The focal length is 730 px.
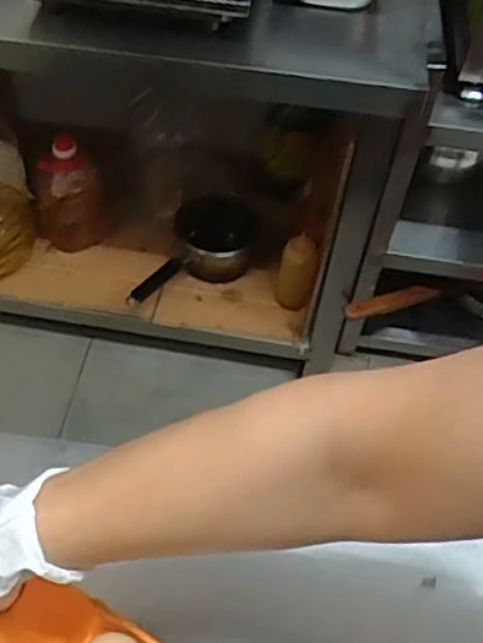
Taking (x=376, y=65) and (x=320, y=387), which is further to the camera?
(x=376, y=65)

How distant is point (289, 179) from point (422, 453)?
1.396 metres

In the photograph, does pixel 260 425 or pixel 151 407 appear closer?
pixel 260 425

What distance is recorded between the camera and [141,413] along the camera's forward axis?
1459 millimetres

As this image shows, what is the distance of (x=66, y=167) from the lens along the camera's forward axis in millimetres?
1376

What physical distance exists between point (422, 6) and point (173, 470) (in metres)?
0.945

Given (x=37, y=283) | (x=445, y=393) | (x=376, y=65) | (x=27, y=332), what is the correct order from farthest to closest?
1. (x=27, y=332)
2. (x=37, y=283)
3. (x=376, y=65)
4. (x=445, y=393)

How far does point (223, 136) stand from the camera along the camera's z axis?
149.3 centimetres

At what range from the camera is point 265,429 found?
1.097 ft

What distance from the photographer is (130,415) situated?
144.7 cm

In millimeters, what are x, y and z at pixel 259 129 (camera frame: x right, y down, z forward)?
(37, -403, 1504)

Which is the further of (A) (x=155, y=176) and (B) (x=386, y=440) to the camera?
(A) (x=155, y=176)

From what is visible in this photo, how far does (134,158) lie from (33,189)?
21.9 cm

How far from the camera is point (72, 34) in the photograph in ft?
3.423

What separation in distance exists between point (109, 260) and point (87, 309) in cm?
13.9

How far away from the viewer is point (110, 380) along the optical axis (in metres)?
1.464

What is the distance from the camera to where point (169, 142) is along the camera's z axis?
1.456 m

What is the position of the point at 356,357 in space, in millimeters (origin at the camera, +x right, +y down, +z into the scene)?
(241, 73, 1582)

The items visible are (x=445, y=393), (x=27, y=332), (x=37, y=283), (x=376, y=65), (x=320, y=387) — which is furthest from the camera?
(x=27, y=332)

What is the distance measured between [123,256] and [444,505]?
1.289 meters

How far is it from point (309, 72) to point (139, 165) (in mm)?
637

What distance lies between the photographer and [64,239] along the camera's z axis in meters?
1.567

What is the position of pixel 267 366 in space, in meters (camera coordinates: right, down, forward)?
(0.053, 0.093, 1.552)
